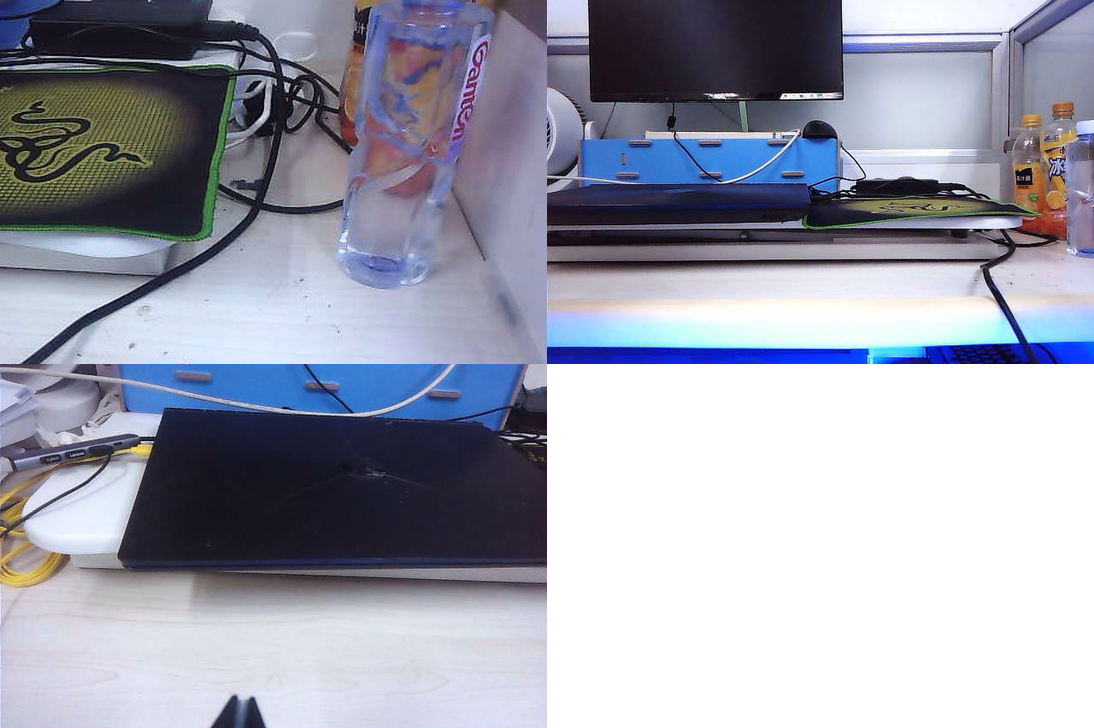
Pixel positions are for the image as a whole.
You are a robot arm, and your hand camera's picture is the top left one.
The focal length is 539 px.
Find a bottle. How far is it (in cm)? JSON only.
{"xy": [412, 132], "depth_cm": 27.8}
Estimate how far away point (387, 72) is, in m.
0.27
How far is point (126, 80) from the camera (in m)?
0.45
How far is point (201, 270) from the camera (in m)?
0.35
